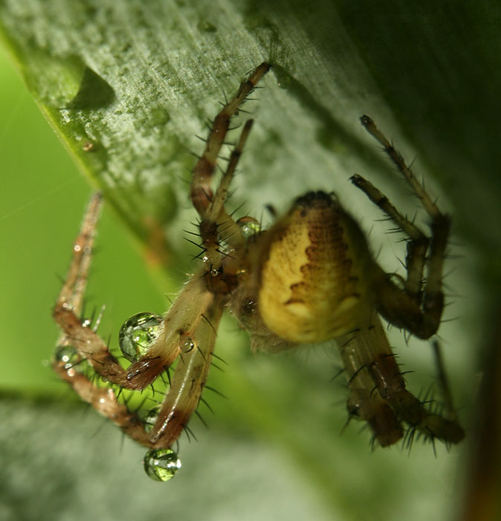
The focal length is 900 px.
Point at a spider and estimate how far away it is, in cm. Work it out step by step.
Pixel: (267, 304)
Opposite edges: (56, 351), (442, 265)
Span in pixels = sqrt((442 - 56)^2 + (351 - 265)^2) = 395 px
True span ≈ 1.5 cm
Distance = focal length * true span / span in pixels = 900 * 1.5 / 395 = 3.4 cm
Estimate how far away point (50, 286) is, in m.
0.034
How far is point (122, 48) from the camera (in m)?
0.028
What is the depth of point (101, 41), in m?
0.028
